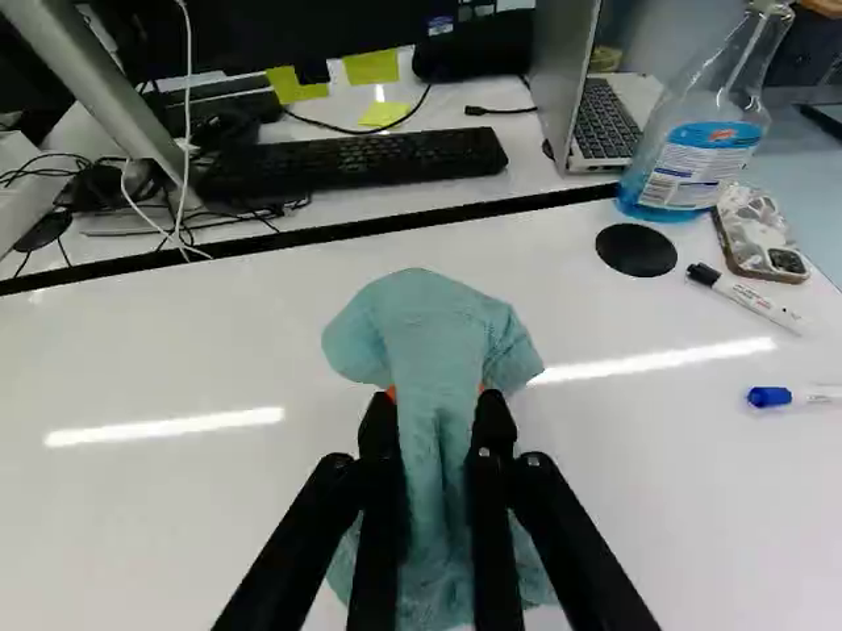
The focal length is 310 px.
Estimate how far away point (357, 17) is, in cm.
35.5
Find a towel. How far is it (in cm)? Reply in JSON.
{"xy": [419, 331], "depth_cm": 14.7}
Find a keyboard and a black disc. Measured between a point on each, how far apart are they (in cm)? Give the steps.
Keyboard: at (253, 171), depth ≈ 44.1 cm
Black disc: at (633, 249), depth ≈ 36.8 cm
Difference in the image plane ≈ 50.6 cm
Depth difference = 44.1 - 36.8 = 7.3 cm
Distance = sqrt(difference in the image plane^2 + depth difference^2) = sqrt(50.6^2 + 7.3^2) = 51.1 cm
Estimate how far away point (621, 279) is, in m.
0.347
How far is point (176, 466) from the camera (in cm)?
26.2
